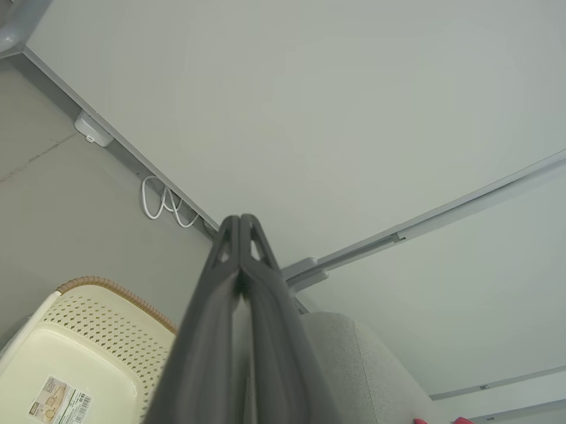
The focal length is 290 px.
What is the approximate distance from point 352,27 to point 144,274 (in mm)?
686

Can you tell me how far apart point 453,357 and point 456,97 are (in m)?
1.148

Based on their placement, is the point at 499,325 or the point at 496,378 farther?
the point at 496,378

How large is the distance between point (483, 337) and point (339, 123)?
1.103m

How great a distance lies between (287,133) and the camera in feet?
2.255

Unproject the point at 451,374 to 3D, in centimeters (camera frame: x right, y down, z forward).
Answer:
(77.0, 74.7, 140.4)

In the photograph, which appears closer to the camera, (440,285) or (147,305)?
(147,305)

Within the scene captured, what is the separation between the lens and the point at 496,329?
1179mm

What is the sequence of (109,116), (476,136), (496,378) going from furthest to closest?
(496,378)
(476,136)
(109,116)

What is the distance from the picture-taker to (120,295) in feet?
1.321

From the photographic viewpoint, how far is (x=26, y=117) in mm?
542

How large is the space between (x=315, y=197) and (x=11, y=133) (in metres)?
0.713

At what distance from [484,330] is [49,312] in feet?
4.630

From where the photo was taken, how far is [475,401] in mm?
1372

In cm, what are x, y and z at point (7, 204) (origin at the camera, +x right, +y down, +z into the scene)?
(-48.9, -1.2, 44.5)

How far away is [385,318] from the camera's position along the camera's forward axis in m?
1.160

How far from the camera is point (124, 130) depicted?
0.661 m

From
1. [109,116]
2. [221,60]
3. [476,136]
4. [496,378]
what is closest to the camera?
[221,60]

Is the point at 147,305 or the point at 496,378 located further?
the point at 496,378

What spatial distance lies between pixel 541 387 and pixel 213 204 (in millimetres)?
1563

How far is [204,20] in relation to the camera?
20.92 inches

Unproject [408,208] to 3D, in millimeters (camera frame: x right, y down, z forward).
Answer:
(346, -9, 840)

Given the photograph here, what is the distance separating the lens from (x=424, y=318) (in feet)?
3.765
